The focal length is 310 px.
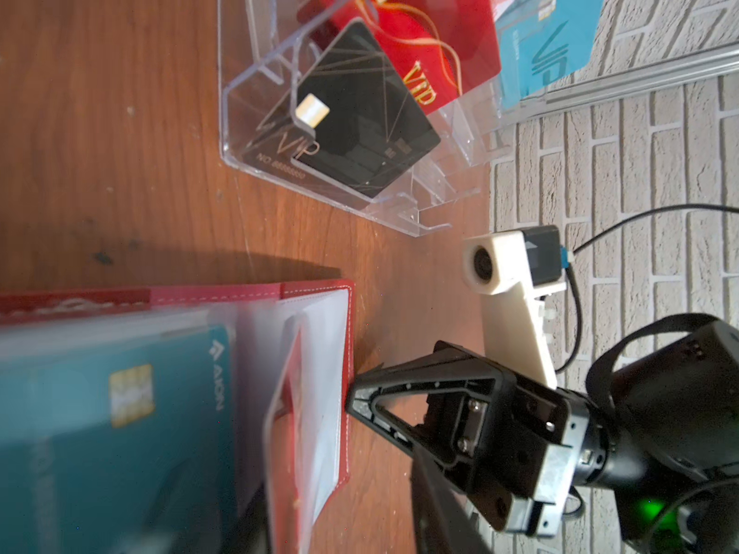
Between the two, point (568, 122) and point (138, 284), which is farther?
point (568, 122)

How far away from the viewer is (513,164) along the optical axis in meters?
0.753

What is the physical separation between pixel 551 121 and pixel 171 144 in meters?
0.840

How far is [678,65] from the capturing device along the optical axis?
0.621 m

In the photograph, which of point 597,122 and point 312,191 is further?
point 597,122

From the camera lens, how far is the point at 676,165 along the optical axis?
626 millimetres

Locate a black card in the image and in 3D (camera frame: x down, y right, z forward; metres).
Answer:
[352,120], at (-0.052, -0.007, 0.113)

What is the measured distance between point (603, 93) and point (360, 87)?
798 millimetres

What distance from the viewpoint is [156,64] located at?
8.3 centimetres

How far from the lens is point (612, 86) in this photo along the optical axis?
0.663 meters

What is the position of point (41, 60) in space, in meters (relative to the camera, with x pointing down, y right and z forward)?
(-0.042, -0.069, 0.063)

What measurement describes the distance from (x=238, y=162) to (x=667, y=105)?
86.4 centimetres

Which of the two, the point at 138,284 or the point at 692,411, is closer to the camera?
the point at 138,284

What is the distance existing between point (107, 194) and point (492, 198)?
0.796 m

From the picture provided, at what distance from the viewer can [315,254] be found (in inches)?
5.73

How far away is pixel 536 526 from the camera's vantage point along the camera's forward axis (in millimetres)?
144

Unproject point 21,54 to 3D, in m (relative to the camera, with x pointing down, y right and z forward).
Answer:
(-0.042, -0.070, 0.060)

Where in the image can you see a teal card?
[63, 432]

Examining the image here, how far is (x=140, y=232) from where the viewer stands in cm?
7.9
